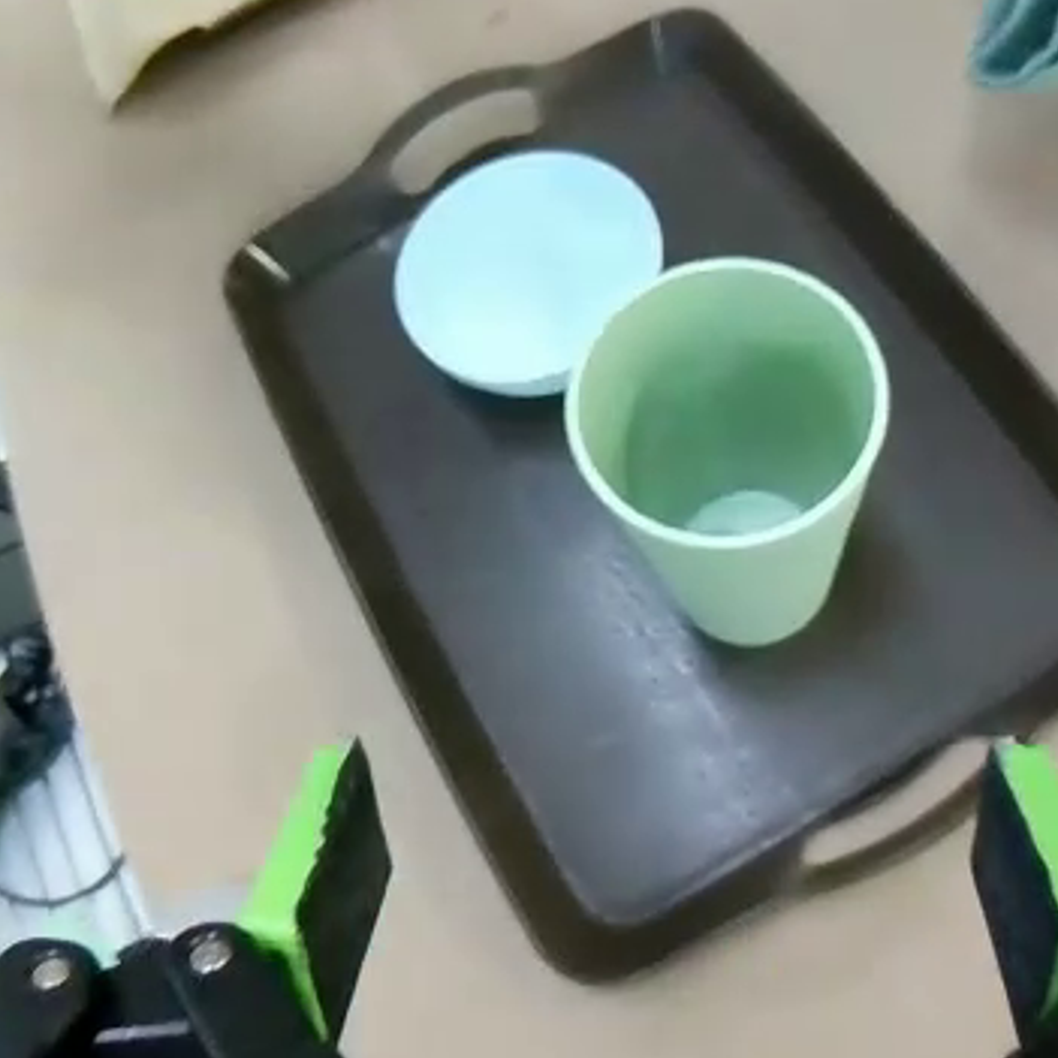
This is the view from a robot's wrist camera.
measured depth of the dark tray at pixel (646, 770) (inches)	16.4
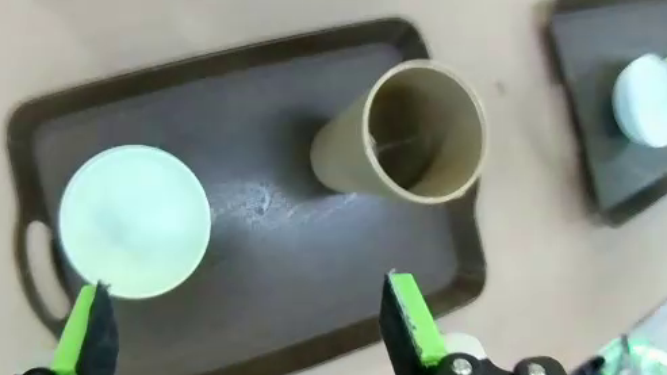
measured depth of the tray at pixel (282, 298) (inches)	16.7
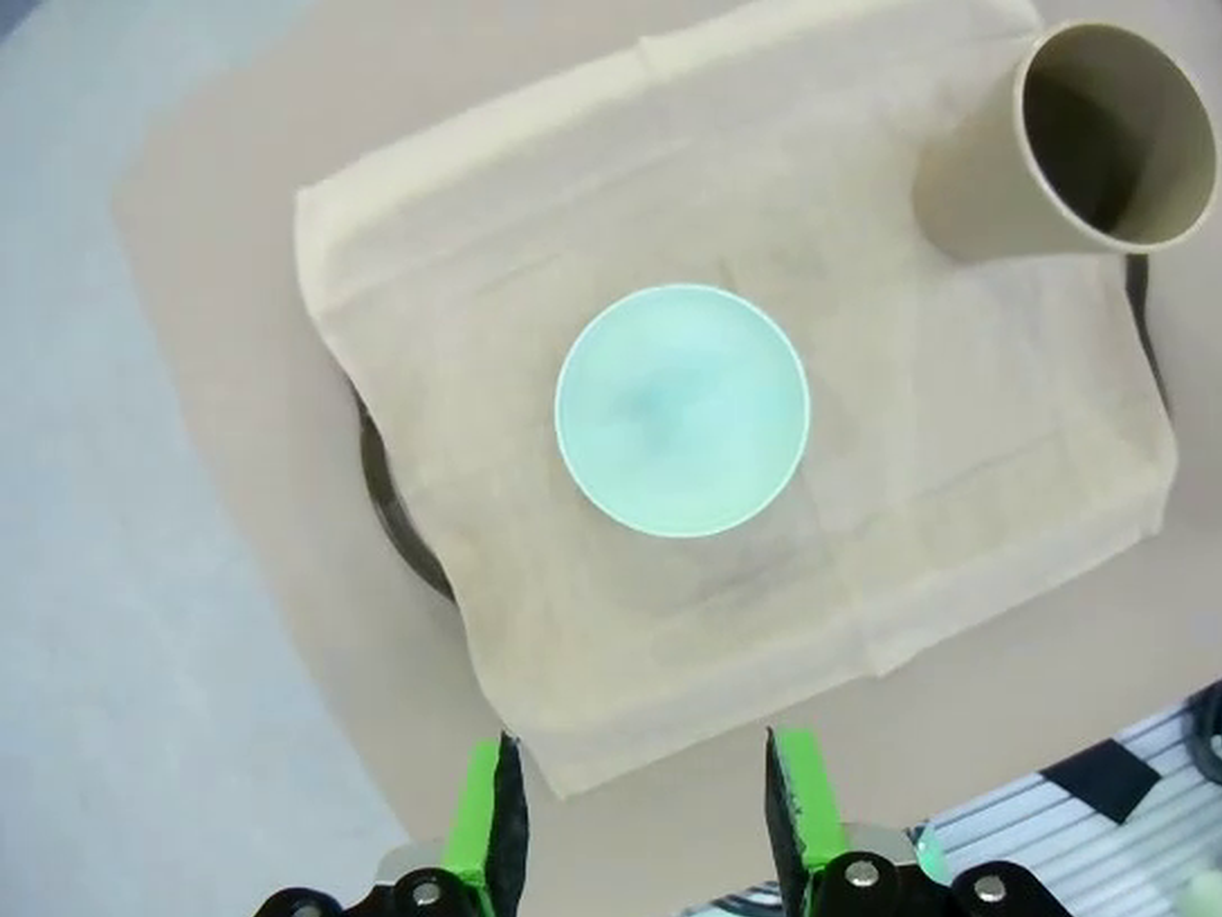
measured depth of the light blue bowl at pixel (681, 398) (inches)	14.7
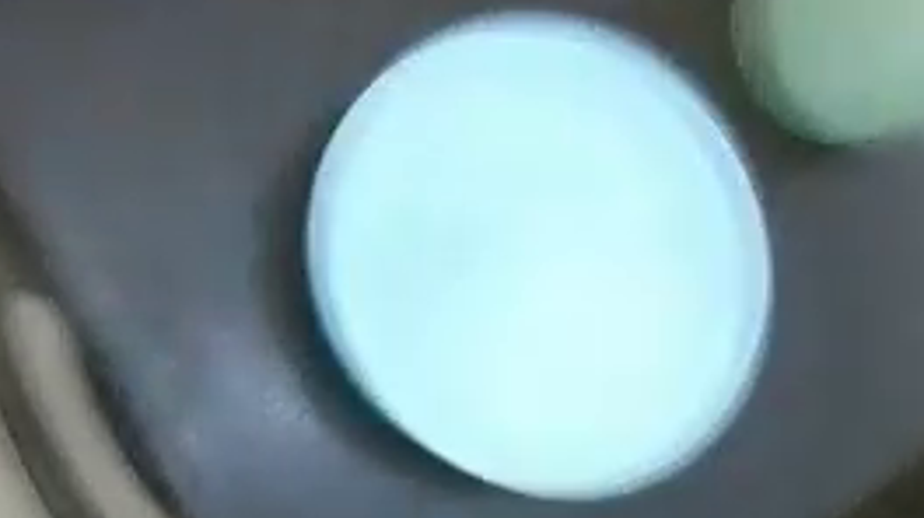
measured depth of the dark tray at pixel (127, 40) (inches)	13.4
